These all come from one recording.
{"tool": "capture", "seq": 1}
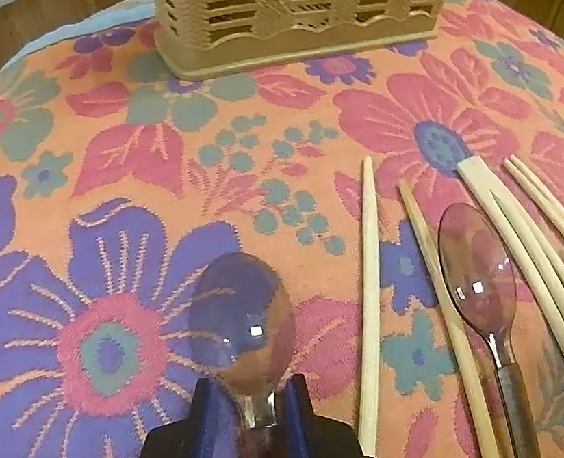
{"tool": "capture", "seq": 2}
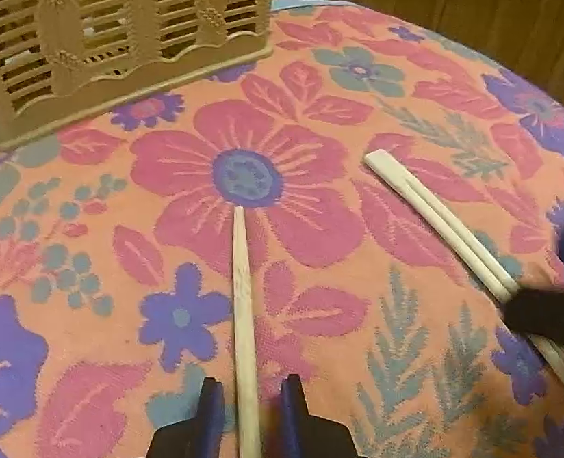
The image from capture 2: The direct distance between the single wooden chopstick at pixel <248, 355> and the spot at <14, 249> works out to eleven centimetres.
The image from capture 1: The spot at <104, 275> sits fourteen centimetres from the camera.
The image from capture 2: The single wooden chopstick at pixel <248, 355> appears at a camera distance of thirteen centimetres.
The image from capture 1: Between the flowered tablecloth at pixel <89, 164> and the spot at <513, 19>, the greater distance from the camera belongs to the spot at <513, 19>.
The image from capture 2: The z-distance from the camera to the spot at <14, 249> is fifteen centimetres.
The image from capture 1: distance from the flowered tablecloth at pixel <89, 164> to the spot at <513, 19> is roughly thirty-seven centimetres
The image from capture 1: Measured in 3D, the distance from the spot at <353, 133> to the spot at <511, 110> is eleven centimetres.
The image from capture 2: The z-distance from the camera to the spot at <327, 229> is seventeen centimetres.
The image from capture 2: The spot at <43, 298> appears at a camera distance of fourteen centimetres.
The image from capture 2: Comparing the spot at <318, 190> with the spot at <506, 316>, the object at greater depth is the spot at <318, 190>.
